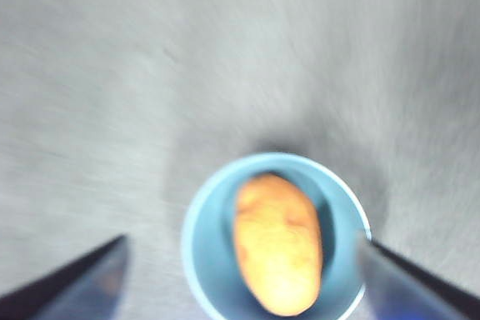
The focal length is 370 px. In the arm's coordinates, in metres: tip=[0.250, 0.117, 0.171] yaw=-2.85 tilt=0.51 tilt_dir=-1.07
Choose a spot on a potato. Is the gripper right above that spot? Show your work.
Potato: pixel (278, 244)
Spot straight below the gripper: (267, 232)
Error right in the image ≈ 0.007 m
Error up in the image ≈ -0.007 m
Image right, in the arm's axes = (cos(yaw), sin(yaw)) = (cos(-2.85), sin(-2.85)) = (-0.958, -0.287)
Image up, in the arm's axes = (-sin(yaw), cos(yaw)) = (0.287, -0.958)
Move = error right · image right + error up · image up = 0.007 · (-0.958, -0.287) + (-0.007) · (0.287, -0.958) = (-0.009, 0.005) m
Goal = tip + move = (0.250, 0.117) + (-0.009, 0.005) = (0.241, 0.122) m
Length of the move = √((-0.009)² + 0.005²) = 0.010 m
Lined up (within 0.02 m)? 0.010 < 0.02, so yes
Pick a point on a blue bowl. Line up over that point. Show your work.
Blue bowl: pixel (212, 281)
Spot straight below the gripper: (267, 232)
Error right in the image ≈ -0.039 m
Error up in the image ≈ -0.034 m
Image right, in the arm's axes = (cos(yaw), sin(yaw)) = (cos(-2.85), sin(-2.85)) = (-0.958, -0.287)
Image up, in the arm's axes = (-sin(yaw), cos(yaw)) = (0.287, -0.958)
Move = error right · image right + error up · image up = -0.039 · (-0.958, -0.287) + (-0.034) · (0.287, -0.958) = (0.028, 0.044) m
Goal = tip + move = (0.250, 0.117) + (0.028, 0.044) = (0.278, 0.161) m
Length of the move = √(0.028² + 0.044²) = 0.052 m
Lined up before the move (within 0.02 m)? 0.052 ≥ 0.02, so no
